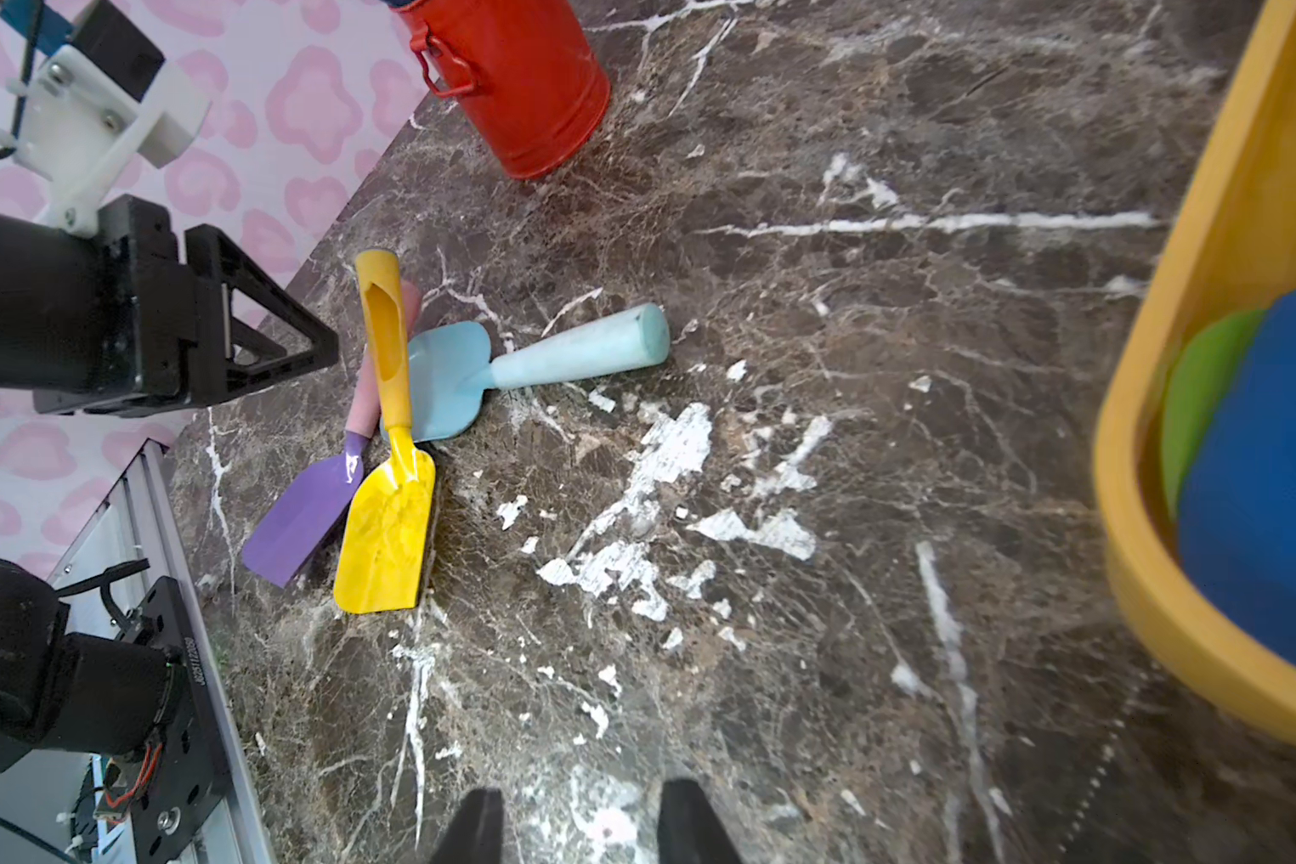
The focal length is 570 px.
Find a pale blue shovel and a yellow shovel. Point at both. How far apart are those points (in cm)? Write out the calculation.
Pale blue shovel: at (617, 342), depth ≈ 25.7 cm
Yellow shovel: at (385, 538), depth ≈ 32.4 cm
Offset across the image ≈ 15.3 cm
Depth offset = 32.4 - 25.7 = 6.7 cm
Total distance = √(offset across the image² + depth offset²) = √(15.3² + 6.7²) = 16.7 cm
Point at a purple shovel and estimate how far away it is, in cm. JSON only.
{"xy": [312, 505], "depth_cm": 36.0}
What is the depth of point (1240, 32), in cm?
19.9
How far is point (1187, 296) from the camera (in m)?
0.128
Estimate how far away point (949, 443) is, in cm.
19.8
